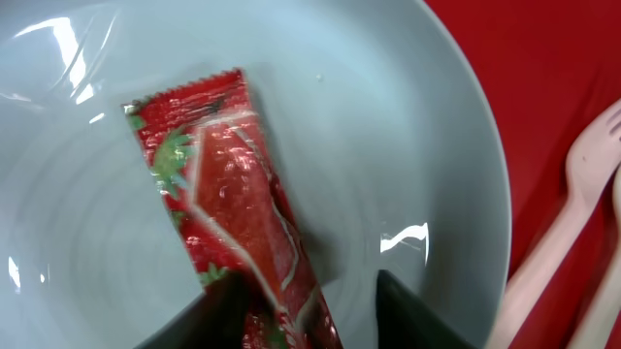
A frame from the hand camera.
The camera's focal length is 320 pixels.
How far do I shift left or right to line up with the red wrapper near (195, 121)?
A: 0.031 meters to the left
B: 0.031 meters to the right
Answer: A
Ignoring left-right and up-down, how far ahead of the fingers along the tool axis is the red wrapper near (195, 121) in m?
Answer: 0.014 meters
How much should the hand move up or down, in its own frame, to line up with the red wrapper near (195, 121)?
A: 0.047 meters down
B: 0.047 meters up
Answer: B
